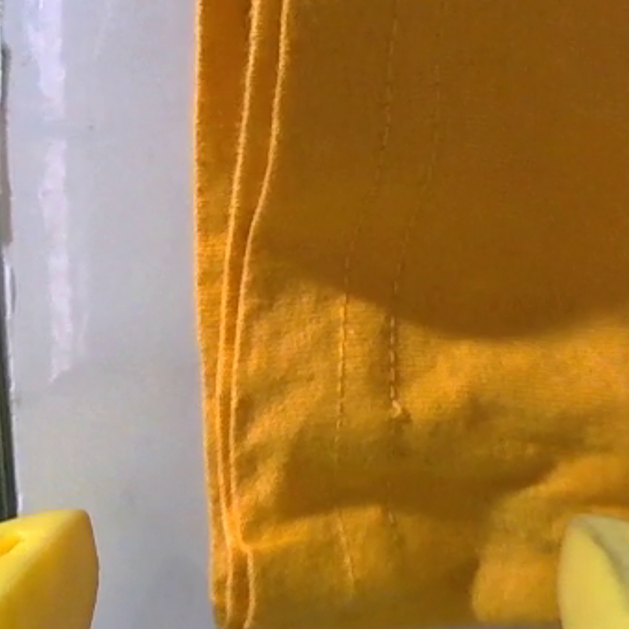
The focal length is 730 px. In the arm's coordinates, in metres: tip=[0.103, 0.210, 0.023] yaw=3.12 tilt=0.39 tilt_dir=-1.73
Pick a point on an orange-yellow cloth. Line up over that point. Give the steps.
Orange-yellow cloth: pixel (557, 110)
Going straight down, the gripper lands at: (329, 539)
Offset right in the image ≈ 0.030 m
Offset up in the image ≈ 0.057 m
Image right, in the arm's axes = (cos(yaw), sin(yaw)) = (cos(3.12), sin(3.12)) = (-1.000, 0.022)
Image up, in the arm's axes = (-sin(yaw), cos(yaw)) = (-0.022, -1.000)
Move = offset right × image right + offset up × image up = 0.030 × (-1.000, 0.022) + 0.057 × (-0.022, -1.000) = (-0.031, -0.056) m
New position = tip + move = (0.103, 0.210) + (-0.031, -0.056) = (0.072, 0.154) m
Distance to move = √((-0.031)² + (-0.056)²) = 0.064 m
Lined up before the move (within 0.02 m)? 0.064 ≥ 0.02, so no
